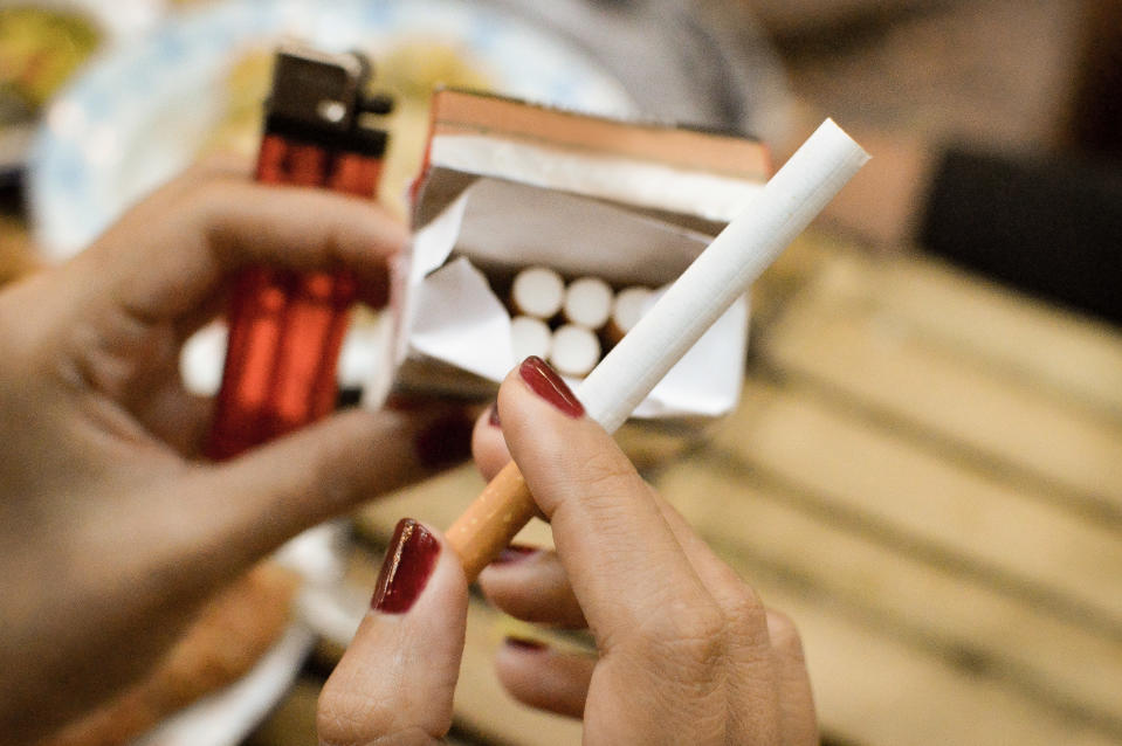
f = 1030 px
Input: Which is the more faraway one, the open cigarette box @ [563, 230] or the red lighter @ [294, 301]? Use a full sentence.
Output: From the camera's viewpoint, the farther of the open cigarette box @ [563, 230] and the red lighter @ [294, 301] is the red lighter.
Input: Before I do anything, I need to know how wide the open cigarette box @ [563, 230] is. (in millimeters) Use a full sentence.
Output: To grasp the open cigarette box @ [563, 230], the gripper must open about 56 millimeters.
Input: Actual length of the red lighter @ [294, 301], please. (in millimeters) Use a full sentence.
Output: The physical length of the red lighter @ [294, 301] comes to roughly 75 millimeters.
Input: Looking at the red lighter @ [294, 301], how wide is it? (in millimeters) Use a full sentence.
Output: For the red lighter @ [294, 301], the width is 20 millimeters.
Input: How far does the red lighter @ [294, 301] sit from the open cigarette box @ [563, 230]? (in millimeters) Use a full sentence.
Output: The open cigarette box @ [563, 230] and the red lighter @ [294, 301] sit about 69 millimeters from each other.
